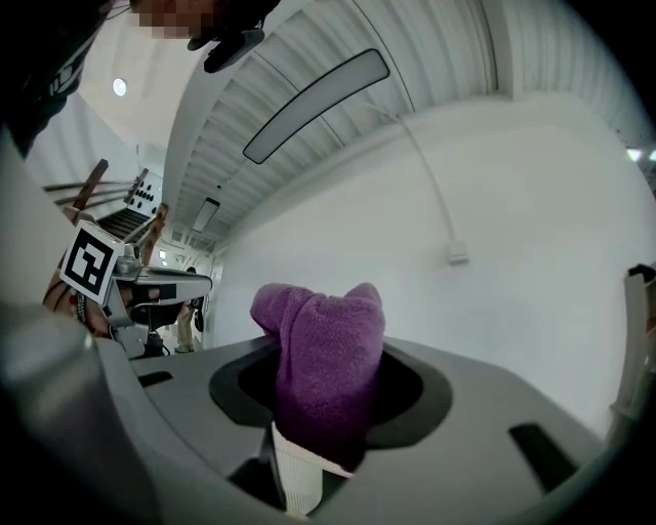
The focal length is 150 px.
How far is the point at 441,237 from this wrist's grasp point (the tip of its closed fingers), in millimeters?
740

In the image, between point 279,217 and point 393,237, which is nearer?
point 393,237

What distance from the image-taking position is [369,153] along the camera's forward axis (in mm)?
1025

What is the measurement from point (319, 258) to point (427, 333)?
750mm

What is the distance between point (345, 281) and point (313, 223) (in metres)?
0.564

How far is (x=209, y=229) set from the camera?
8.058 ft

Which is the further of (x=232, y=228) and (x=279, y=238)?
(x=232, y=228)

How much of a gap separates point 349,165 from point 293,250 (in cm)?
82.2

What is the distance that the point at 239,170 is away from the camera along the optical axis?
151.6 cm

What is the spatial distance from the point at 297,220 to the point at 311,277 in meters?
0.562

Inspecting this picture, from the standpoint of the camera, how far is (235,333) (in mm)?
1517

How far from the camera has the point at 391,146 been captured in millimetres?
918

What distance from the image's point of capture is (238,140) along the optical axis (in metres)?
1.155

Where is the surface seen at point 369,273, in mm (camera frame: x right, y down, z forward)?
(211, 64, 784)

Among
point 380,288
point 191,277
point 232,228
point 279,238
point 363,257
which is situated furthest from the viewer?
point 232,228

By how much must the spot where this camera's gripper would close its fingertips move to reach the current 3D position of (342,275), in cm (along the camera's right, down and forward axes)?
(8.8, 3.0, 77.5)

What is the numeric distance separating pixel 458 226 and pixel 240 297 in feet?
6.597

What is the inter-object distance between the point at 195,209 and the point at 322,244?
2635mm

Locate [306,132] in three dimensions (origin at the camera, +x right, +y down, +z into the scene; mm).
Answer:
(-194, -1147, 1145)

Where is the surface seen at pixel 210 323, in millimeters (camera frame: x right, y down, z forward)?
(-2055, 1092, 2204)

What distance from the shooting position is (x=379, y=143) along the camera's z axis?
990 mm

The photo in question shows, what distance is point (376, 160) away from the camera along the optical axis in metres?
0.962

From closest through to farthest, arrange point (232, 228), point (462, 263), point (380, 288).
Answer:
point (462, 263) < point (380, 288) < point (232, 228)

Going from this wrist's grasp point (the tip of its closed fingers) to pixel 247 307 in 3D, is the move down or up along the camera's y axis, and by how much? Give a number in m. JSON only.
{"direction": "down", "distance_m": 0.428}

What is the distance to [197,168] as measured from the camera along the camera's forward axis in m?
1.367

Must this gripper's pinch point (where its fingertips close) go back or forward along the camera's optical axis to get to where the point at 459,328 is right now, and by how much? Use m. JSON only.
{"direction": "forward", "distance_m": 0.364}

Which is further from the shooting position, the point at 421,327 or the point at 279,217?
the point at 279,217
